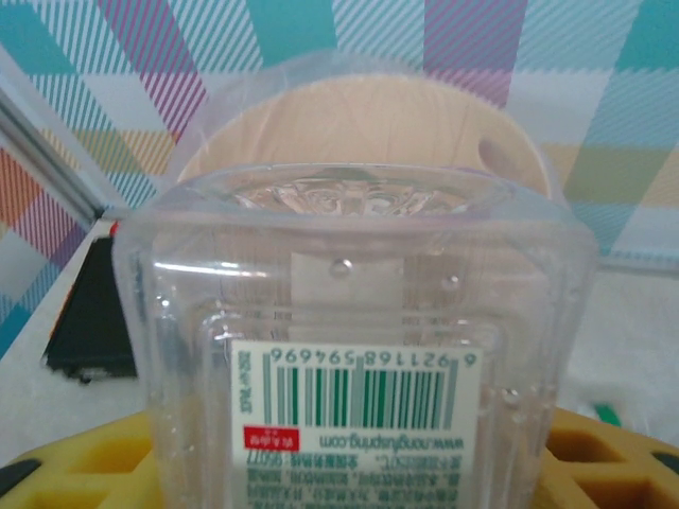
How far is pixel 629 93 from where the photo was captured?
40.0 centimetres

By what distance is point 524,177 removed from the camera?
288 mm

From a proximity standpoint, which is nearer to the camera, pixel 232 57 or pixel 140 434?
pixel 140 434

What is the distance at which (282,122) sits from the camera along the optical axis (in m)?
0.373

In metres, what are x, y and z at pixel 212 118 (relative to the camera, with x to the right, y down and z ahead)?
(-0.098, -0.111, 0.335)

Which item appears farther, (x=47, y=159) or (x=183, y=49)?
(x=47, y=159)

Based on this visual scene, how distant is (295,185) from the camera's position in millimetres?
151

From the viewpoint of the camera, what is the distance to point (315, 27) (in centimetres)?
41.7

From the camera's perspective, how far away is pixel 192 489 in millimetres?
60

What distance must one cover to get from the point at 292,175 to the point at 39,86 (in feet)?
1.982

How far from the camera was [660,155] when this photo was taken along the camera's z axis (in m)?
0.446

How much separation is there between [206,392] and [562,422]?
0.061 meters

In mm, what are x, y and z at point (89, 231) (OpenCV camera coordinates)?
(-433, -43, 731)

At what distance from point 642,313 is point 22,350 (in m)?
0.839

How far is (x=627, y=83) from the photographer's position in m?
0.393

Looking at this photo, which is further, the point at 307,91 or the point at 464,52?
the point at 464,52

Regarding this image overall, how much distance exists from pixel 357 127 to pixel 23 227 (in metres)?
0.603
